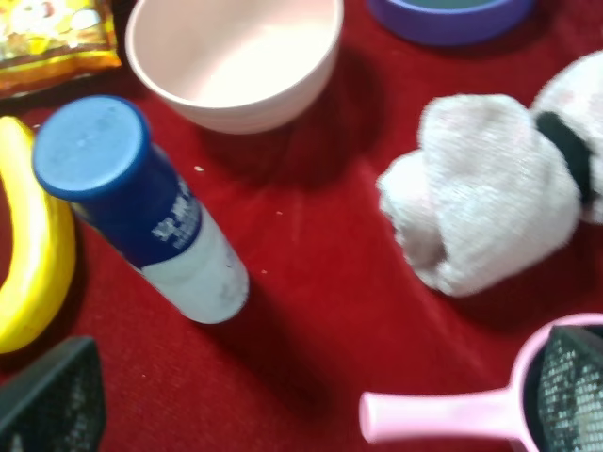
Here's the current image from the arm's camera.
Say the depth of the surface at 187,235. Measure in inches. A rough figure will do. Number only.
11

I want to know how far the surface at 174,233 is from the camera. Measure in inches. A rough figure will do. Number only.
10

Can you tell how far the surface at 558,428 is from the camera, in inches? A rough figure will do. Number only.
4

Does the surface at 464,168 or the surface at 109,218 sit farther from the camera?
surface at 464,168

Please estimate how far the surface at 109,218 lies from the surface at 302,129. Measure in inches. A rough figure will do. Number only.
8

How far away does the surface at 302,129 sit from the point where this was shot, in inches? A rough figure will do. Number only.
16

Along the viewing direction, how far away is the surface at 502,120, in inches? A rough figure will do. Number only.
11

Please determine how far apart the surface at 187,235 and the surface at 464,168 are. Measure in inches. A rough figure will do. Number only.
6

